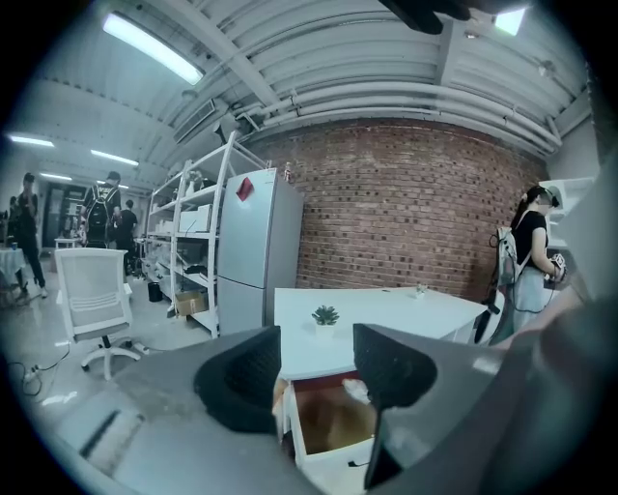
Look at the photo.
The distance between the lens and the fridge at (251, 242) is 93.8 centimetres.
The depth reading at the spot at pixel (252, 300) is 92.3 centimetres.
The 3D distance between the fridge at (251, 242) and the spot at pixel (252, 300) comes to 39.7 centimetres.
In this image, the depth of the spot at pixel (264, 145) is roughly 164.8 centimetres.
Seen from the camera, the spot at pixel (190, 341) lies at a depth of 93.5 centimetres.
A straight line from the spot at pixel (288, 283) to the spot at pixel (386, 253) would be 89.2 centimetres long.
